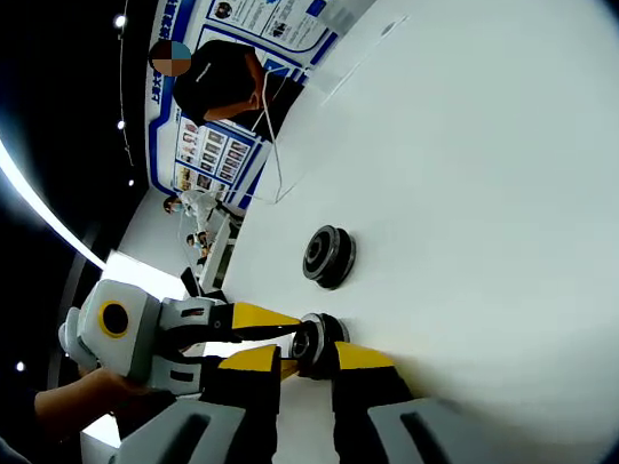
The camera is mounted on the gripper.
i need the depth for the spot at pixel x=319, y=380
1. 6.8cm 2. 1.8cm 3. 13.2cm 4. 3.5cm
3. 13.2cm
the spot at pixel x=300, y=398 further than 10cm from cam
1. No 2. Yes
2. Yes
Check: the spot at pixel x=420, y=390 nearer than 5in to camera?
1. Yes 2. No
1. Yes
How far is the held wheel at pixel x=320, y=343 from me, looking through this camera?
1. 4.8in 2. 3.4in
1. 4.8in
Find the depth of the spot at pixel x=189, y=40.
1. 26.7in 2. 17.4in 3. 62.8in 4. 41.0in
3. 62.8in
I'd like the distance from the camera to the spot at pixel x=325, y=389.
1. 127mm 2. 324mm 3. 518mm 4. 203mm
1. 127mm
